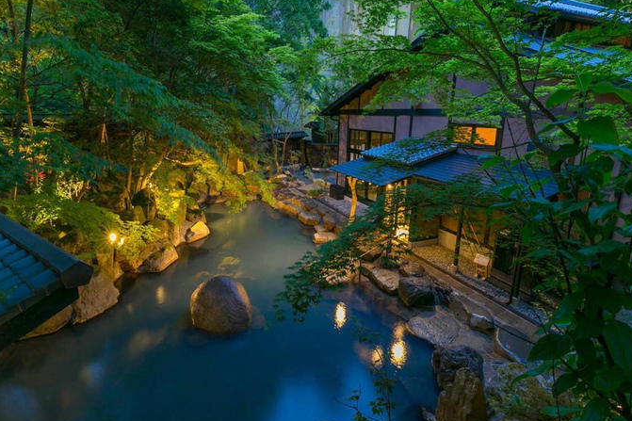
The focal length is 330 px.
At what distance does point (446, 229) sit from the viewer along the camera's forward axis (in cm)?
1134

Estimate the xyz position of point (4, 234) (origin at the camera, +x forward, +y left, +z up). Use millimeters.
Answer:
(3181, 3202, -249)

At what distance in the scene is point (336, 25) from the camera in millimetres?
38615

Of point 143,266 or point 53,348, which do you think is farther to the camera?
point 143,266

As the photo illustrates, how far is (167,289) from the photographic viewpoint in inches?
407

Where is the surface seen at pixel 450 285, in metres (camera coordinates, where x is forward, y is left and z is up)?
(9.41, -3.72, -2.08)

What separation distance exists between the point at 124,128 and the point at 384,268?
10502 millimetres

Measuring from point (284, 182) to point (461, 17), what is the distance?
669 inches

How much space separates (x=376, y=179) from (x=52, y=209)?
24.7 feet

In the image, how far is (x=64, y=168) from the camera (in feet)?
16.6

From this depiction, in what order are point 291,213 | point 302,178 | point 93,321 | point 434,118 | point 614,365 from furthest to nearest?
point 302,178 > point 291,213 > point 434,118 > point 93,321 > point 614,365

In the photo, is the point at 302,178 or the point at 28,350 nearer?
the point at 28,350

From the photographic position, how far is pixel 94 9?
20.0ft

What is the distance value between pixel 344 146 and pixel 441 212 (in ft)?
41.7

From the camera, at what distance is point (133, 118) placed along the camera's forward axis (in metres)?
8.43

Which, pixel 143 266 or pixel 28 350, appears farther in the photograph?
pixel 143 266

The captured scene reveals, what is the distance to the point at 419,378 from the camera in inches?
283

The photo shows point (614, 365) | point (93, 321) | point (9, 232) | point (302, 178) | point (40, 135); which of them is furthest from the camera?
point (302, 178)

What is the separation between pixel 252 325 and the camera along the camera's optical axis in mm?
8842

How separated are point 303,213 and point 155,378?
10.4 m

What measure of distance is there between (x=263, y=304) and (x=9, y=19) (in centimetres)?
873

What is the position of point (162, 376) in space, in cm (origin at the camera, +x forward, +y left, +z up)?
(720, 342, -366)

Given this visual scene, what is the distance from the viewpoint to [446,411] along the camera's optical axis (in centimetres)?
588
